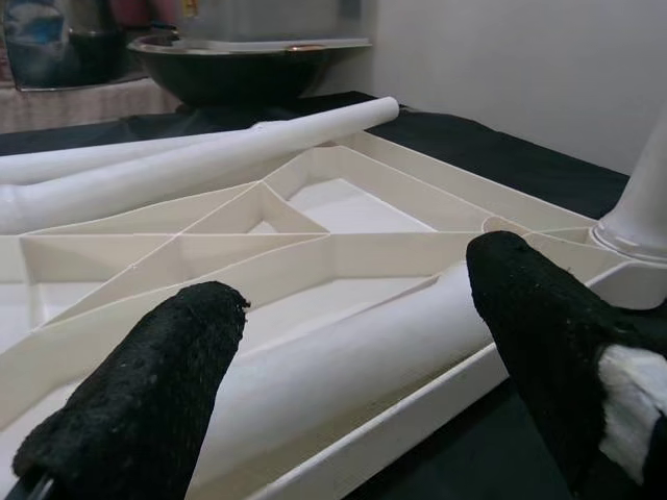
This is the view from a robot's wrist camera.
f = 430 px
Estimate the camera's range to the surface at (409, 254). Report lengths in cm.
The depth is 26.8cm.
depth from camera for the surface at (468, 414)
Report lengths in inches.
Its depth is about 7.6in.
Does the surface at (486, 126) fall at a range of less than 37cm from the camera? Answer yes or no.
No.
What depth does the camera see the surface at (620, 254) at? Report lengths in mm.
Depth: 247mm.
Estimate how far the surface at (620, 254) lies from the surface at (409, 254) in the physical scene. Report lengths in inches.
4.8in or so.
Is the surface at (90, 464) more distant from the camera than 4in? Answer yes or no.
No.
